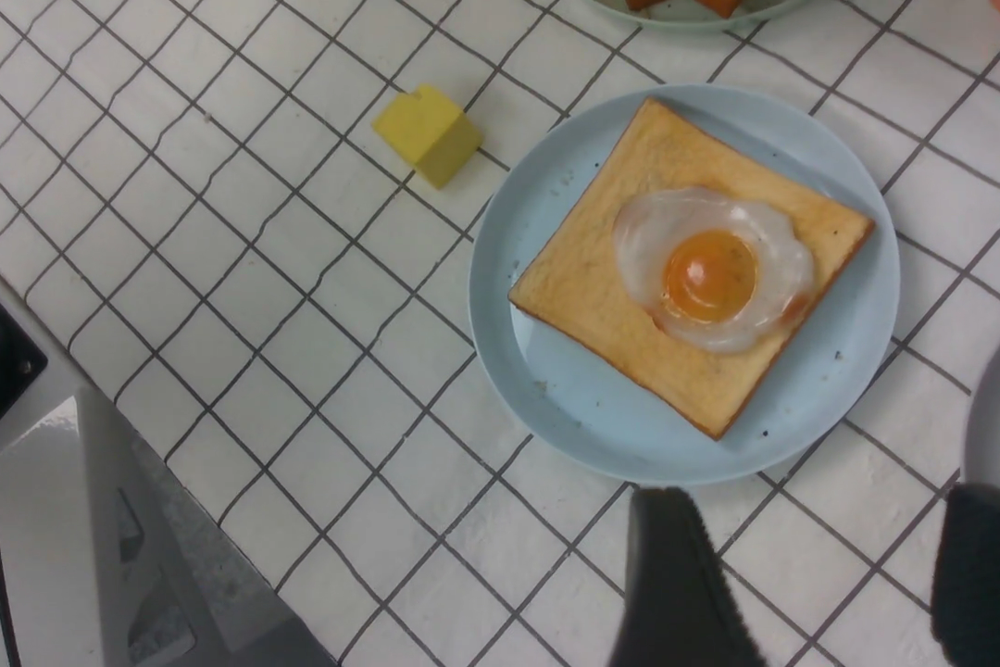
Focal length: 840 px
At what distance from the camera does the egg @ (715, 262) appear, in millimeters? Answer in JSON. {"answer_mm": 363}
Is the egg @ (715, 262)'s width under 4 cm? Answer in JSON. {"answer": false}
